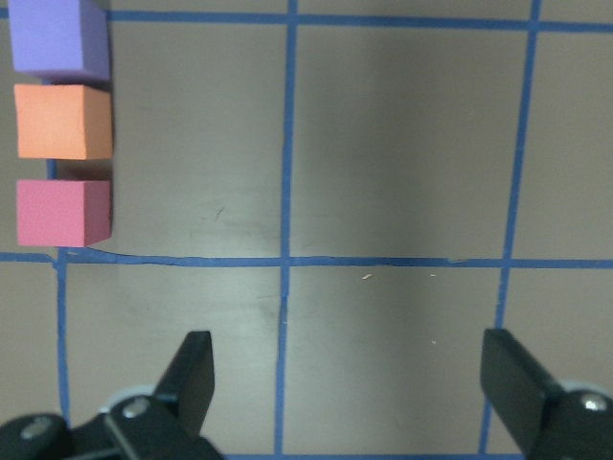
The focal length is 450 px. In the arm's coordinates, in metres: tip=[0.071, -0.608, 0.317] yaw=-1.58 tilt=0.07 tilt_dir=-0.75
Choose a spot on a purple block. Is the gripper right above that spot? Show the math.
Purple block: at (58, 35)
Going straight down, the gripper lands at: (317, 220)
Offset right in the image ≈ -0.216 m
Offset up in the image ≈ 0.168 m
Image right, in the arm's axes = (cos(yaw), sin(yaw)) = (cos(-1.58), sin(-1.58)) = (-0.009, -1.000)
Image up, in the arm's axes = (-sin(yaw), cos(yaw)) = (1.000, -0.009)
Move = offset right · image right + offset up · image up = -0.216 · (-0.009, -1.000) + 0.168 · (1.000, -0.009) = (0.170, 0.214) m
New position = tip + move = (0.071, -0.608) + (0.170, 0.214) = (0.241, -0.394) m
Distance to move = √(0.170² + 0.214²) = 0.273 m
Lined up (within 0.02 m)? 0.273 ≥ 0.02, so no
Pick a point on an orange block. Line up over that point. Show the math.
Orange block: at (64, 124)
Going straight down, the gripper lands at: (317, 220)
Offset right in the image ≈ -0.223 m
Offset up in the image ≈ 0.097 m
Image right, in the arm's axes = (cos(yaw), sin(yaw)) = (cos(-1.58), sin(-1.58)) = (-0.009, -1.000)
Image up, in the arm's axes = (-sin(yaw), cos(yaw)) = (1.000, -0.009)
Move = offset right · image right + offset up · image up = -0.223 · (-0.009, -1.000) + 0.097 · (1.000, -0.009) = (0.099, 0.222) m
New position = tip + move = (0.071, -0.608) + (0.099, 0.222) = (0.170, -0.386) m
Distance to move = √(0.099² + 0.222²) = 0.243 m
Lined up before the move (within 0.02 m)? 0.243 ≥ 0.02, so no
